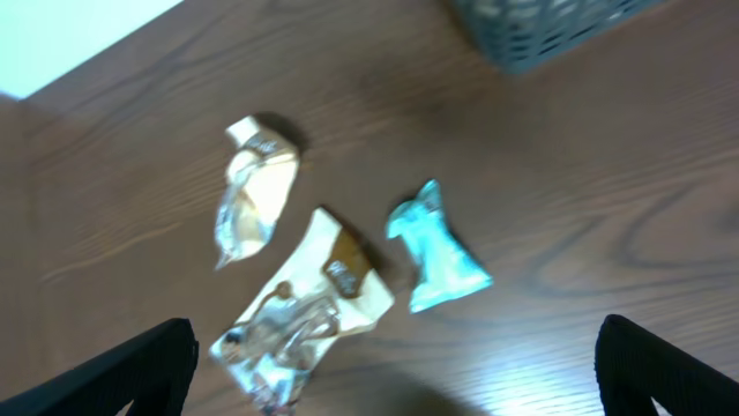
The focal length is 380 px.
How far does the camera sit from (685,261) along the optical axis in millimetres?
354

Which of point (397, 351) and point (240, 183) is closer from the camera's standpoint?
point (397, 351)

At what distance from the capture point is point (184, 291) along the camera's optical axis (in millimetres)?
521

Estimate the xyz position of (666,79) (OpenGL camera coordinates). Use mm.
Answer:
(301, 132, -378)

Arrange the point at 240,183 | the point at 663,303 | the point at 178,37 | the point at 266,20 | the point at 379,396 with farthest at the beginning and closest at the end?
the point at 178,37
the point at 266,20
the point at 240,183
the point at 379,396
the point at 663,303

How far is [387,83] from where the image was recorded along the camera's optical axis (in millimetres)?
470

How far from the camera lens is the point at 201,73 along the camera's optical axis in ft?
1.849

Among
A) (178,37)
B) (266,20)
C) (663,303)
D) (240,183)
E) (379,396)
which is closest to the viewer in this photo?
(663,303)

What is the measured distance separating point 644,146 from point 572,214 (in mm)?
98

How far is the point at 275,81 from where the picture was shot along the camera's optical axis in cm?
52.1

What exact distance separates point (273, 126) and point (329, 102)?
0.087 meters

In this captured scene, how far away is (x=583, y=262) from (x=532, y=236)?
5.5 cm

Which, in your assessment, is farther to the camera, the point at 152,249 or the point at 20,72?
the point at 20,72

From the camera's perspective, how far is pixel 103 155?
1.980 feet

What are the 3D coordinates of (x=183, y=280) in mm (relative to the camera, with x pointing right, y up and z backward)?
(-265, -101, -524)

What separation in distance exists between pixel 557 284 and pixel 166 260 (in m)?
0.509

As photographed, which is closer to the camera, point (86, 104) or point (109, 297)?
point (109, 297)

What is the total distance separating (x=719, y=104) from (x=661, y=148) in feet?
0.214

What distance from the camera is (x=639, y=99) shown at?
38.3 centimetres

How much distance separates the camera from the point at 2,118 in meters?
0.647

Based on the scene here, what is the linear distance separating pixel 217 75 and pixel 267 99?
100 millimetres

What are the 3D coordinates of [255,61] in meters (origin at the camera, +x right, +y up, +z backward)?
(-0.167, 0.210, -0.536)

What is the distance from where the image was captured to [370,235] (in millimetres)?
450
